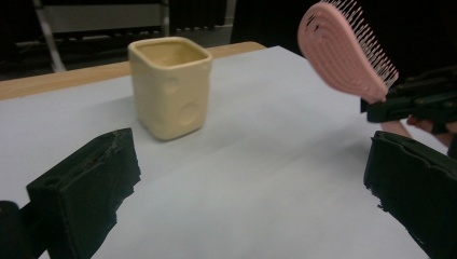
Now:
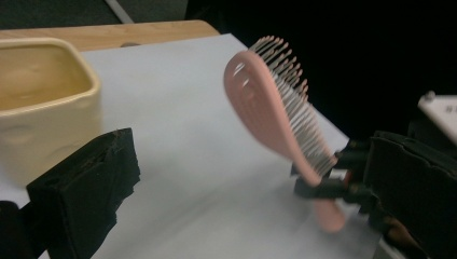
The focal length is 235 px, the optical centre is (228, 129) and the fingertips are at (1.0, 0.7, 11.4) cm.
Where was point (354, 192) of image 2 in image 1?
[420, 103]
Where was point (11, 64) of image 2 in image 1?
[154, 57]
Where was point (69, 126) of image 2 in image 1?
[195, 85]
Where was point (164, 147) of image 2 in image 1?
[246, 122]
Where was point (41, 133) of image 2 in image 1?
[181, 86]
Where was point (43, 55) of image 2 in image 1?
[170, 50]
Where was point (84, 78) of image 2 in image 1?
[200, 54]
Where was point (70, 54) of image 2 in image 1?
[188, 45]
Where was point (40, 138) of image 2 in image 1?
[180, 91]
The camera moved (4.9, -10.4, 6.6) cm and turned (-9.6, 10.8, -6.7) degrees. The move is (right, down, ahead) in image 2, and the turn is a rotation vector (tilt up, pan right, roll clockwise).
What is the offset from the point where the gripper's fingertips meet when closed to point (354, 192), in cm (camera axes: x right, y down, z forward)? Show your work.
Same point in image 1: (420, 103)
Lens distortion: small
With the camera's turn undone = (420, 103) rotated by (9.6, -10.8, 6.7) degrees = (362, 86)
Parallax in y = 86 - 192 = -106 px
Pixels from centre = 86 - 129 = -43 px
Depth = (focal length * move down - pixels from centre * move ahead) / parallax = (235 * (-10.4) - (-43) * 6.6) / (-106) = (-2444 - (-283.8)) / (-106) = -2160.2 / (-106) = 20.4 cm
Right of the camera = (x - centre x) * depth / focal length = (354 - 228) * 20.4 / 235 = 10.9 cm
Down from the camera = (y - centre y) * depth / focal length = (192 - 129) * 20.4 / 235 = 5.5 cm
From the fingertips = (right, down, depth) - fingertips = (10.9, 5.5, 20.4) - (1.0, 0.7, 11.4) = (9.9, 4.8, 9.0) cm
Is that point where the fingertips would close? no
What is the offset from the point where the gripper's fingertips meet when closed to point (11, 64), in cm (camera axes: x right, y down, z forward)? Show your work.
Same point in image 1: (154, 57)
Lens distortion: small
With the camera's turn undone = (154, 57) rotated by (9.6, -10.8, 6.7) degrees = (107, -10)
Parallax in x = 107 - 11 = 96 px
Pixels from centre = 107 - 228 = -121 px
Depth = (focal length * move right - pixels from centre * move ahead) / parallax = (235 * 4.9 - (-121) * 6.6) / 96 = (1151.5 - (-798.6)) / 96 = 1950.1 / 96 = 20.3 cm
Right of the camera ≈ -19.0 cm
Down from the camera ≈ -5.7 cm
From the fingertips = (right, down, depth) - fingertips = (-19.0, -5.7, 20.3) - (1.0, 0.7, 11.4) = (-20.0, -6.4, 8.9) cm
Is that point where the fingertips would close? no
